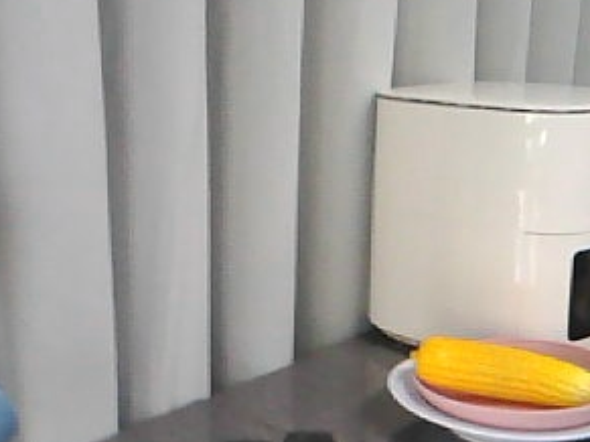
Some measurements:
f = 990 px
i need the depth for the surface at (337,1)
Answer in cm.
99.1 centimetres

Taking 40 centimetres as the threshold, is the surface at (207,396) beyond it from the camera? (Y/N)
Y

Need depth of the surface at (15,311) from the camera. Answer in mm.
788 millimetres

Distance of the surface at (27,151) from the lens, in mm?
760 millimetres

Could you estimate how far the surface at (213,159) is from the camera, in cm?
92.8 centimetres

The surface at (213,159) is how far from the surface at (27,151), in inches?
8.3 inches

